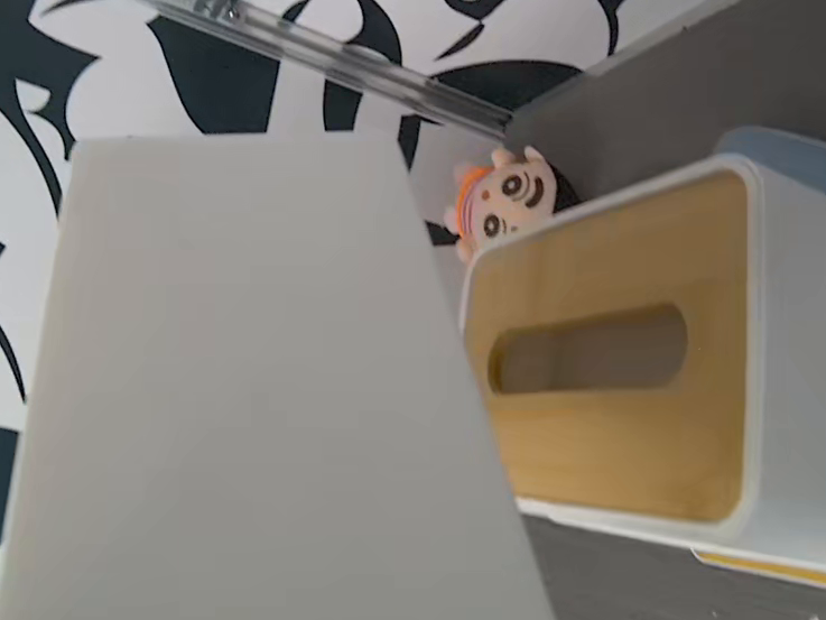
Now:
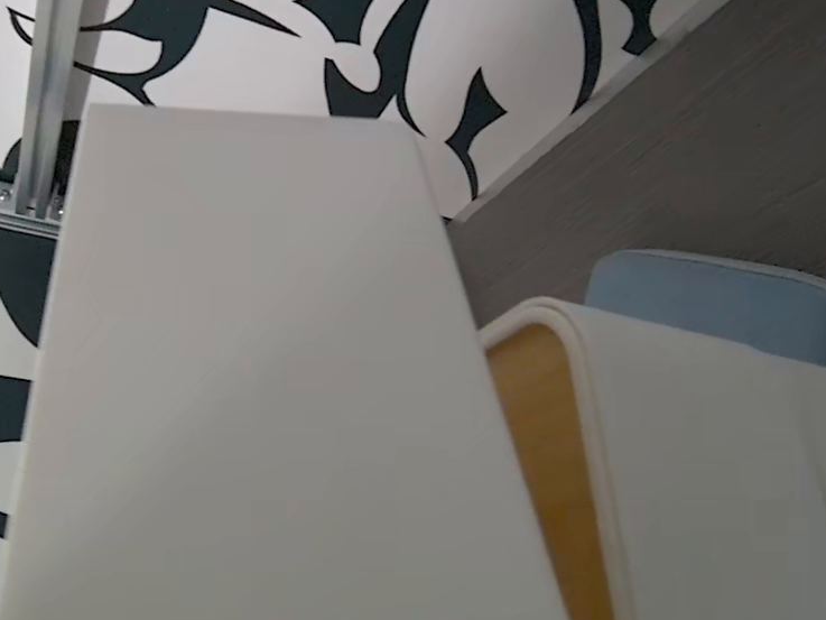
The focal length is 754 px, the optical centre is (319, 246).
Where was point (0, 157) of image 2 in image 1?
out of view
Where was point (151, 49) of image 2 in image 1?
out of view
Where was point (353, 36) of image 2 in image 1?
out of view
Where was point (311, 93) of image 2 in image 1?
out of view
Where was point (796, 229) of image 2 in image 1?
out of view
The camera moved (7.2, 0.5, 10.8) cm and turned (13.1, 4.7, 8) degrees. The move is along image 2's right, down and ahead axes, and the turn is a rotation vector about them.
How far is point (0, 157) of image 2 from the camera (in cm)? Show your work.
Same point in image 1: out of view, so can't triangulate
Depth ≈ 71.7 cm
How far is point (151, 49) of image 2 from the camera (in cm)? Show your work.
Same point in image 1: out of view, so can't triangulate
Depth ≈ 58.7 cm
